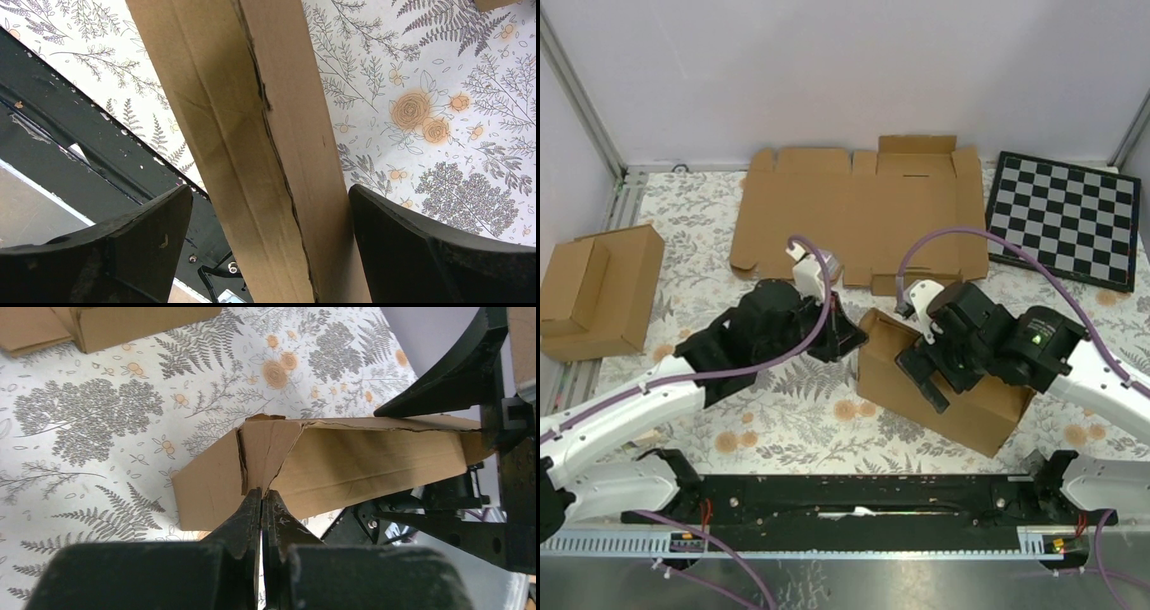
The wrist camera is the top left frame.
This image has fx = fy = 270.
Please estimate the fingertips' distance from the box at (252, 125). 6.1 centimetres.
